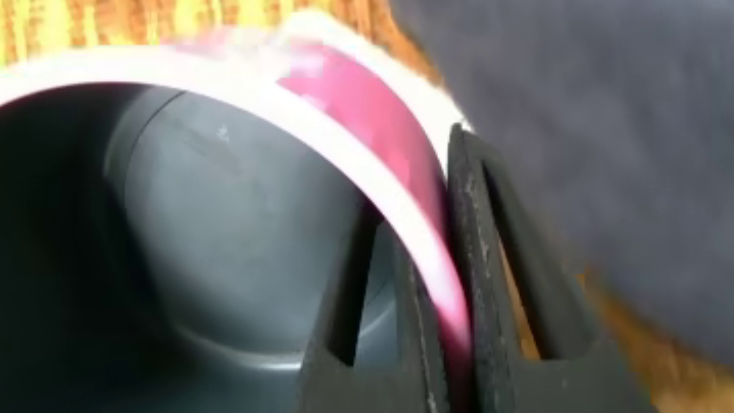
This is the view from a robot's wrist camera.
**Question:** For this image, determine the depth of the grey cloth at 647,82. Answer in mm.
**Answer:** It's roughly 165 mm from the lens.

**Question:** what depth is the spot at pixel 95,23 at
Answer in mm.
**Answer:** I'd estimate 268 mm.

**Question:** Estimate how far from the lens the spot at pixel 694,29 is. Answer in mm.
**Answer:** Estimated at 161 mm.

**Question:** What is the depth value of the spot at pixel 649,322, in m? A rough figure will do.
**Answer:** Somewhere near 0.20 m.

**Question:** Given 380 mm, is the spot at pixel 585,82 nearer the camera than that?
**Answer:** yes

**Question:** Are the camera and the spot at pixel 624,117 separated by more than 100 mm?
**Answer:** yes

